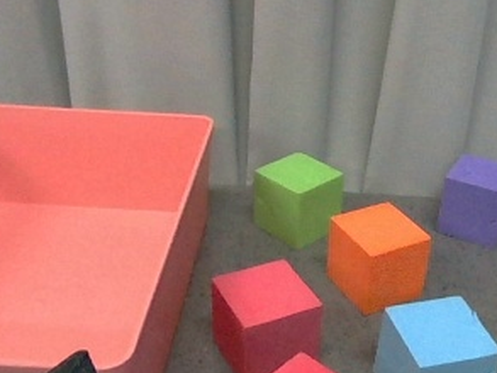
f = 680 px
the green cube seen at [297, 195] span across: 8.2 cm
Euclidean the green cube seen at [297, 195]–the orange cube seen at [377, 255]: 11.4 cm
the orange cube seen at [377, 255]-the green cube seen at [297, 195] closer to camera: the orange cube
